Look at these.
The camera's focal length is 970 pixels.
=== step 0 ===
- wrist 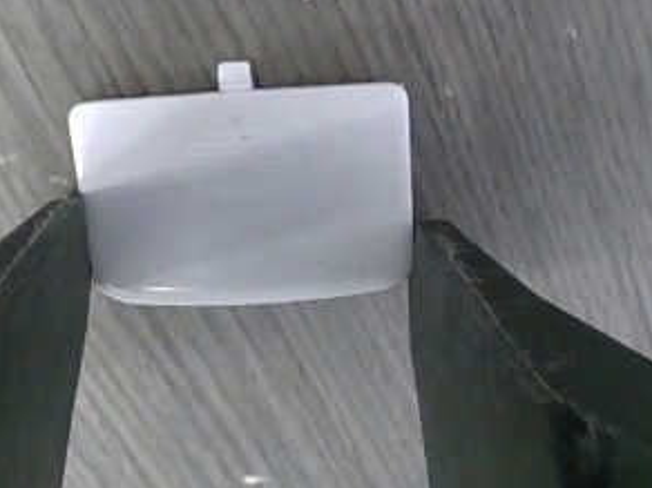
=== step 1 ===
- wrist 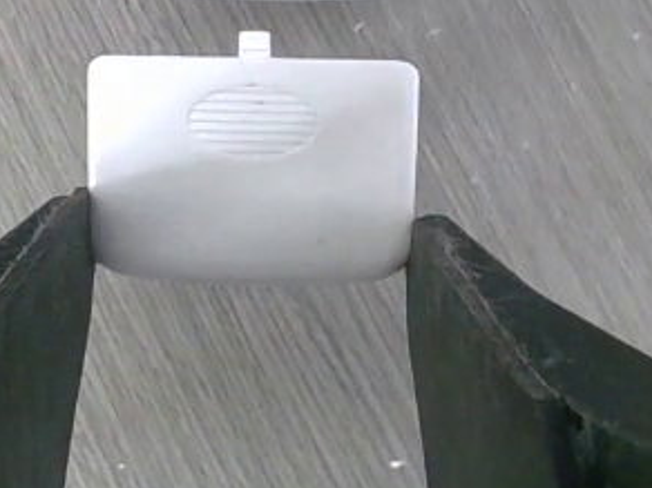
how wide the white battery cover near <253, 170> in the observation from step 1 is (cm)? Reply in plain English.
roughly 4.8 cm
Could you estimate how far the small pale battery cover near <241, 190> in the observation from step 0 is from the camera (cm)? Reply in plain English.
I'd say 14.6 cm.
